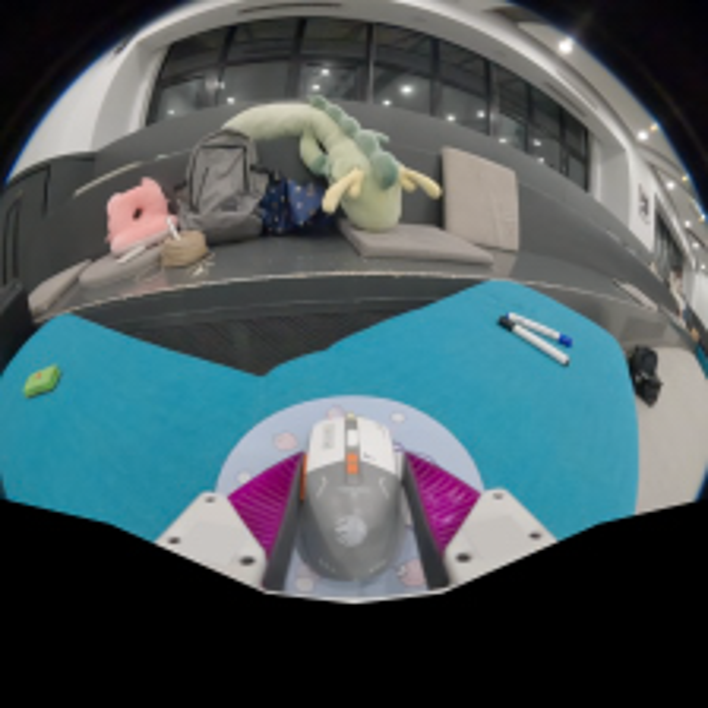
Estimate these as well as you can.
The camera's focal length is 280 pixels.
Depth of the surface at (564, 197) from the viewer (cm)? 166.6 cm
What's the camera's distance to the surface at (333, 554) (cm)? 11.5 cm
Please tell me the depth of the surface at (384, 339) as seen from the camera. (in cm) 36.7 cm
Please report the distance between the lens and the surface at (235, 402). (in cm) 25.0 cm
